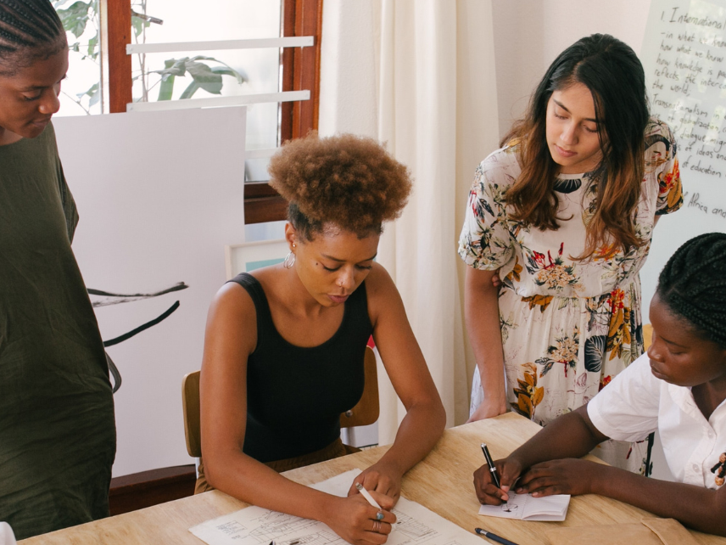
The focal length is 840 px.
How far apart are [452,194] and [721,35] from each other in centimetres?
96

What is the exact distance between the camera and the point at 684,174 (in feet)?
8.69

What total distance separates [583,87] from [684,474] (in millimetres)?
816

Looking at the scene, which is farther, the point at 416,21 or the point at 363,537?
the point at 416,21

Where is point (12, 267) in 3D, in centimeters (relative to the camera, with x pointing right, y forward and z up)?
(-66, 153, 1)

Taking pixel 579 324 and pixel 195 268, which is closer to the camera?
pixel 579 324

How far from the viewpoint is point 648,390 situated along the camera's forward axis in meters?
1.68

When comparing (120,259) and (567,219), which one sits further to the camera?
(120,259)

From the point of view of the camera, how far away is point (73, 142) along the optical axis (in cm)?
237

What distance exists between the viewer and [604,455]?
79.5 inches

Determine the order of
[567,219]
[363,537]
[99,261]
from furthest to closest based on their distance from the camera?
[99,261], [567,219], [363,537]

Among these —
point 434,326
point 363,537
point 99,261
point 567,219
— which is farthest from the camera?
point 434,326

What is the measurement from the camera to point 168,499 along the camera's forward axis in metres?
2.88

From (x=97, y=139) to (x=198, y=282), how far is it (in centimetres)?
55

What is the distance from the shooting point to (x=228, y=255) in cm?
266

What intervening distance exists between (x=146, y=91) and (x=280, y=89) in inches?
20.3

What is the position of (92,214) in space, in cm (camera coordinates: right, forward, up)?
(-80, 243, 17)

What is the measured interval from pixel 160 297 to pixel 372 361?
0.81 metres

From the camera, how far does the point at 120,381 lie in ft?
8.34

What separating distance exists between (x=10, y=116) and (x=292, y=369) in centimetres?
74

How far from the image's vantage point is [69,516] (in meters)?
1.63

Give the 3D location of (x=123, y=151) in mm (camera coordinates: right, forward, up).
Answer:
(-713, 2454, 360)

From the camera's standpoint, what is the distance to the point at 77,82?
8.74 feet
